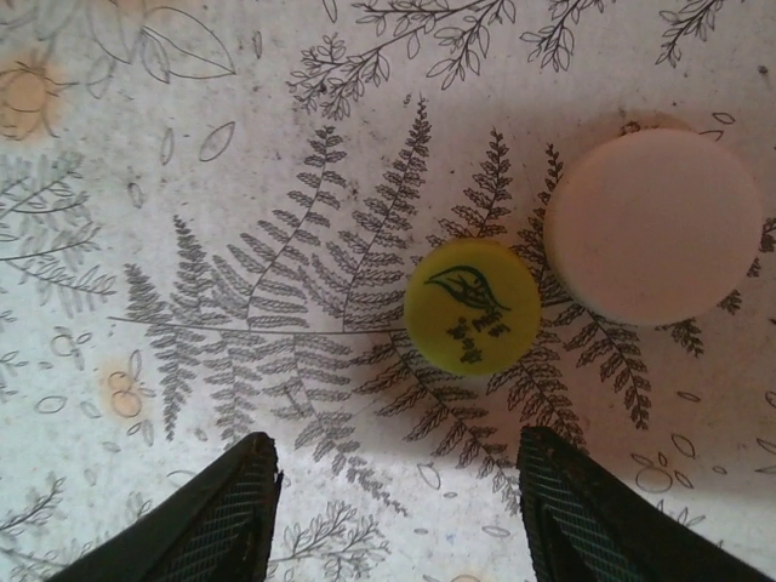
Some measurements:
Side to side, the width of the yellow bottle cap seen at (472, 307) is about 2.8cm.
